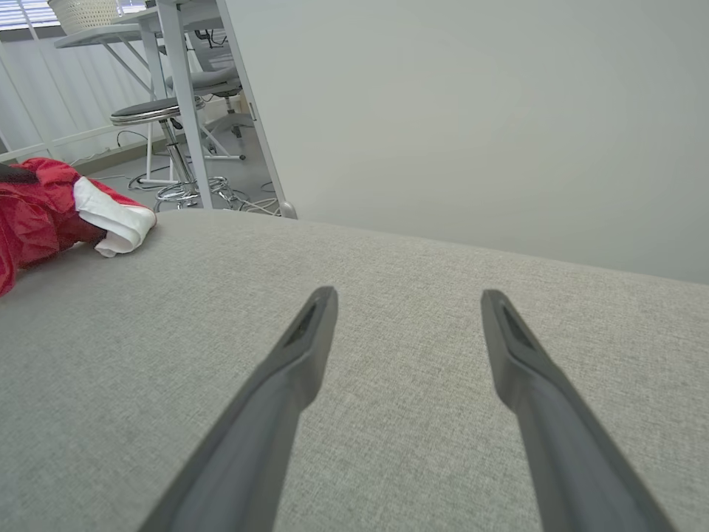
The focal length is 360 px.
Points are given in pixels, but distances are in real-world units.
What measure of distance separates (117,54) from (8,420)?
10.258 feet

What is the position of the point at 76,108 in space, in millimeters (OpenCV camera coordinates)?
(-1979, -1128, 2734)

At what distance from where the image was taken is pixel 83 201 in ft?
1.324

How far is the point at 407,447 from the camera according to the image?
16.7cm

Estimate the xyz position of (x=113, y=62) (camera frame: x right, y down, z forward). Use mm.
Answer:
(-1796, -1523, 2833)

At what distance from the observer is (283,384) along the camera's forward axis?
0.078 m

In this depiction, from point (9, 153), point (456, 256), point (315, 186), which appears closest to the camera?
point (456, 256)

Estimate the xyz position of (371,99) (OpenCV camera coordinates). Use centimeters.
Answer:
(2.7, -26.3, 56.9)

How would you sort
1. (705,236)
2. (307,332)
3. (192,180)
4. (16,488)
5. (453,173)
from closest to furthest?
(307,332), (16,488), (705,236), (453,173), (192,180)

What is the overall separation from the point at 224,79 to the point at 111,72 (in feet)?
3.669

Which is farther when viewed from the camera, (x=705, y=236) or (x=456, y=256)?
(x=705, y=236)

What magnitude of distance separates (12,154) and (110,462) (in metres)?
3.195

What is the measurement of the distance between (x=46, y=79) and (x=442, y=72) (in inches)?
125.28

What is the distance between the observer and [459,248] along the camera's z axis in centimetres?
33.2

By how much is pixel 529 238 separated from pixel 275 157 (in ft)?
1.810

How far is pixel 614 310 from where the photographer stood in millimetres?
221

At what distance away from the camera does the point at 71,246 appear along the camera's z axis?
45.2 cm

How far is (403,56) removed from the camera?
1.630ft

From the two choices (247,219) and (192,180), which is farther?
(192,180)

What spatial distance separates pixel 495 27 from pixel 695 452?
0.452 metres

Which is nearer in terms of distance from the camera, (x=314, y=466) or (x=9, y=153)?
(x=314, y=466)

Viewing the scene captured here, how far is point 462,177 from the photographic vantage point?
53.4cm

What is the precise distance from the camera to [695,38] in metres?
0.296
